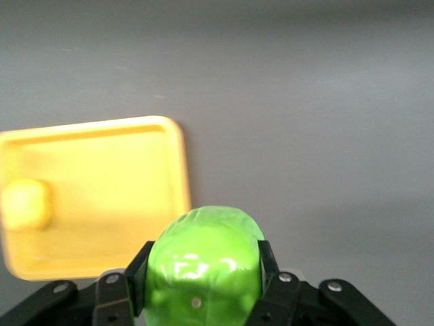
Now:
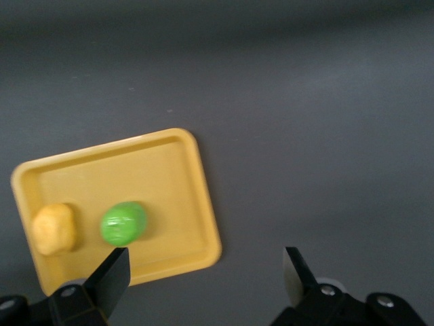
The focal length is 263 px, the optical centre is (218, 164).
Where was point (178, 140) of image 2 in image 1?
[163, 129]
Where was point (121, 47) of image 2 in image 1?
[115, 21]
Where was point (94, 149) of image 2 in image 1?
[74, 128]
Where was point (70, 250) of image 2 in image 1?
[39, 229]
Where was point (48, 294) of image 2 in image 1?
[13, 270]
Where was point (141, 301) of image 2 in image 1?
hidden
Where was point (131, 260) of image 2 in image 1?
[100, 250]
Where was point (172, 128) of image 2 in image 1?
[157, 115]
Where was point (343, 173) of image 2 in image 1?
[347, 192]
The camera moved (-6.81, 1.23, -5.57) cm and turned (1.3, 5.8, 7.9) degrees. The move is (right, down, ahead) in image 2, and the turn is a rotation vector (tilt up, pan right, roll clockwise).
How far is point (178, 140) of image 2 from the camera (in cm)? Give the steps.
In image 1: (163, 129)
Lens distortion: small
Corrected for the turn = (163, 129) rotated by (-1.3, -5.8, -7.9) degrees = (131, 144)
Disparity in x = 131 − 178 = -47 px
Pixels from centre = 131 − 218 = -87 px
Depth = (focal length × move right − pixels from centre × move ahead) / disparity = (263 × (-6.81) − (-87) × (-5.57)) / (-47) = (-1791.03 − 484.59) / (-47) = -2275.62 / (-47) = 48.4 cm
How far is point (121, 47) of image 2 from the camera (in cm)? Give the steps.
In image 1: (115, 21)
Lens distortion: small
Corrected for the turn = (115, 21) rotated by (-1.3, -5.8, -7.9) degrees = (65, 40)
Disparity in x = 65 − 121 = -56 px
Pixels from centre = 65 − 218 = -153 px
Depth = (focal length × move right − pixels from centre × move ahead) / disparity = (263 × (-6.81) − (-153) × (-5.57)) / (-56) = (-1791.03 − 852.21) / (-56) = -2643.24 / (-56) = 47.2 cm
